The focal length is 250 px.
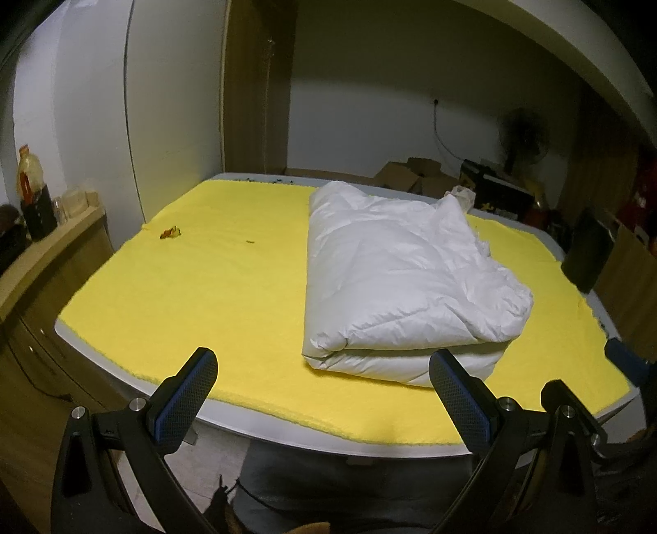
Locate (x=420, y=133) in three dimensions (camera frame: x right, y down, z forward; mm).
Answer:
(737, -1101, 1649)

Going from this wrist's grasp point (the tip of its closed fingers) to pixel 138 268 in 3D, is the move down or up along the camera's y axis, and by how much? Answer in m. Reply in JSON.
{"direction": "up", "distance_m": 0.047}

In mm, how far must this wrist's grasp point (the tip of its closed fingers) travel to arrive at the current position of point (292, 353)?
167

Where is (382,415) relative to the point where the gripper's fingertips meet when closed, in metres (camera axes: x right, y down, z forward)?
(0.059, 0.112, 0.099)

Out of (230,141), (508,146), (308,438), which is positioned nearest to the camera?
(308,438)

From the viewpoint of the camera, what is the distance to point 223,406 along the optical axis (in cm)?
22.8

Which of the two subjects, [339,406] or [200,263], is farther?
[200,263]

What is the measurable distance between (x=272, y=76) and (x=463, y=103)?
56.03 inches

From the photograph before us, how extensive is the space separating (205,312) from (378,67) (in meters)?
2.002

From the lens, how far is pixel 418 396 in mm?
245

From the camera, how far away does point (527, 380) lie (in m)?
0.242

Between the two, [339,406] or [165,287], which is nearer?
[339,406]

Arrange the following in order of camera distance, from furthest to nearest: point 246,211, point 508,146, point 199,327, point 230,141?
point 508,146
point 230,141
point 246,211
point 199,327

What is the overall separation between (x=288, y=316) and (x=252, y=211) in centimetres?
30.7

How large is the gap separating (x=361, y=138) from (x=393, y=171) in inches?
21.51

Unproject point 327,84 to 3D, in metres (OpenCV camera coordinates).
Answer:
(0.010, -1.466, 1.535)

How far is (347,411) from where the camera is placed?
233 millimetres

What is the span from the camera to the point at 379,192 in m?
0.664

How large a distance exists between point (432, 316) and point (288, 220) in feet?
1.217

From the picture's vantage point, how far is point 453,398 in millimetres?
79

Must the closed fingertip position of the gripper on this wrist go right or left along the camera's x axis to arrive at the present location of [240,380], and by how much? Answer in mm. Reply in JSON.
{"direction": "left", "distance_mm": 93}

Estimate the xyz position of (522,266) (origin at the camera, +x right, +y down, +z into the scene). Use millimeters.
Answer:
(450, -19, 450)

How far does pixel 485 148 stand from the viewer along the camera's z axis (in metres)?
1.570

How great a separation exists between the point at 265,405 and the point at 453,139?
212.2cm

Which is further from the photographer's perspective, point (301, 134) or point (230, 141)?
point (301, 134)

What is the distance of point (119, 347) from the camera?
23.5cm

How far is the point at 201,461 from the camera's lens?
601mm
